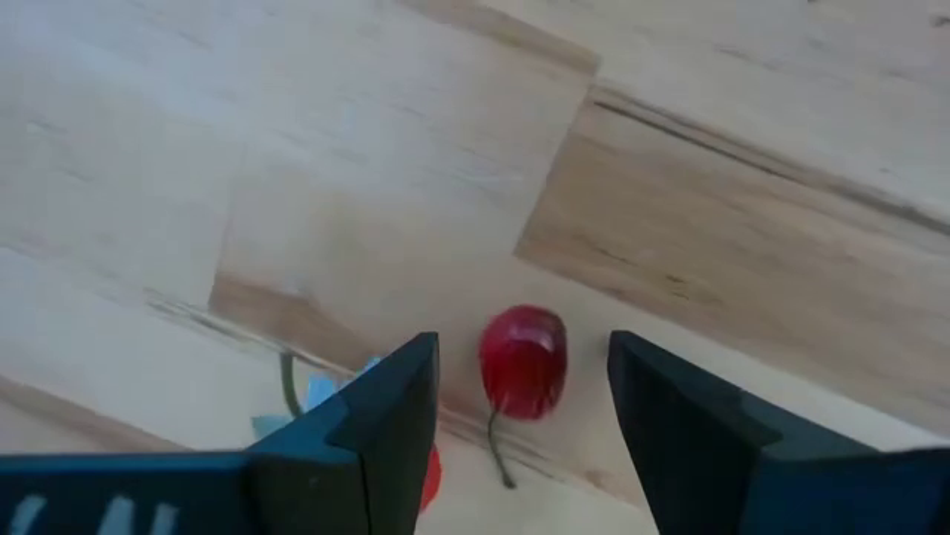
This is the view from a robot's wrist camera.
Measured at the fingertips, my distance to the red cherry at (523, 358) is 13 millimeters.
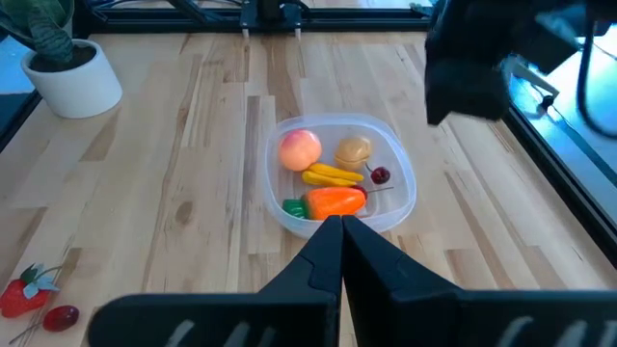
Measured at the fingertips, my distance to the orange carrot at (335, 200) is 228 millimeters.
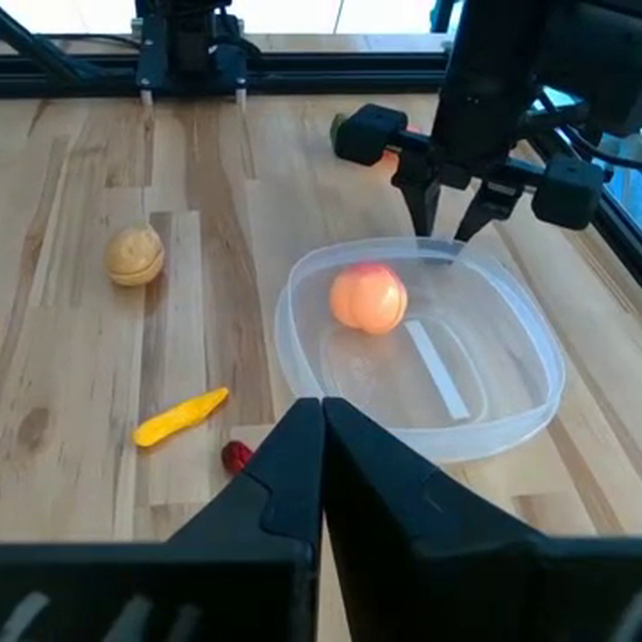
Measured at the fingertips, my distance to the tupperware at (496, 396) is 317 millimeters.
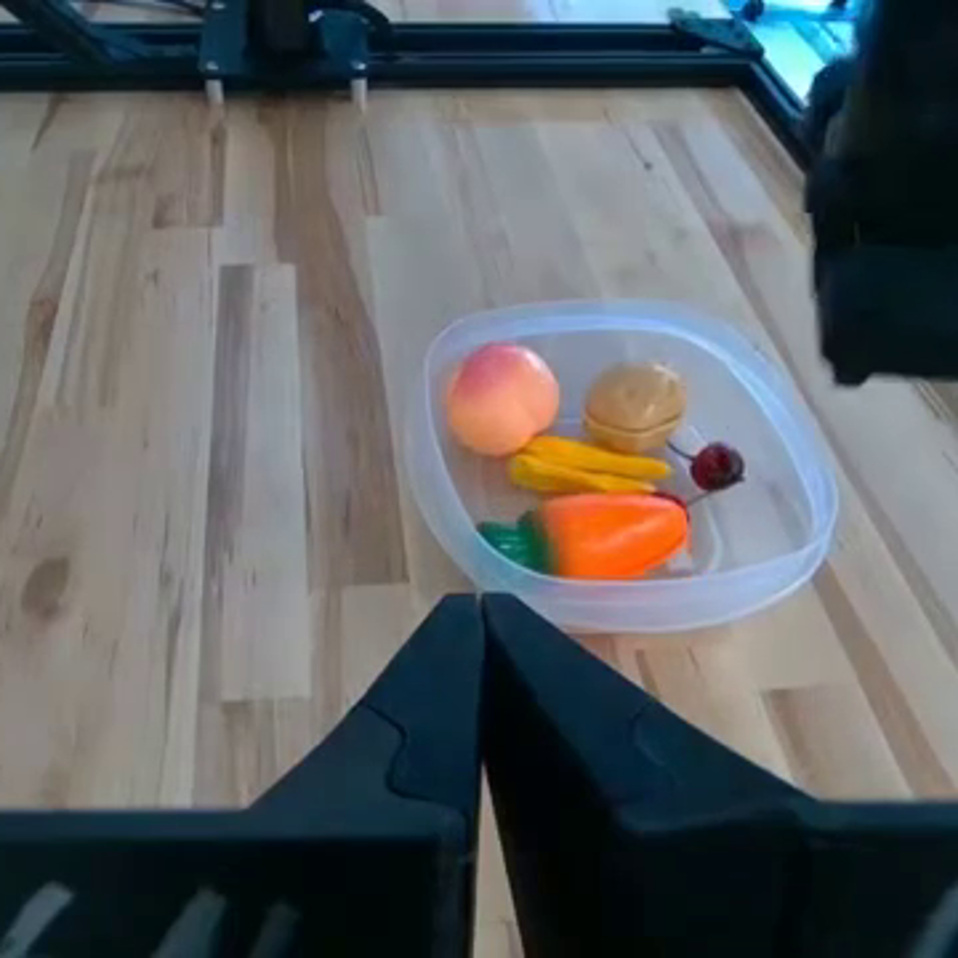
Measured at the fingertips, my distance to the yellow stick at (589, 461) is 298 millimeters.
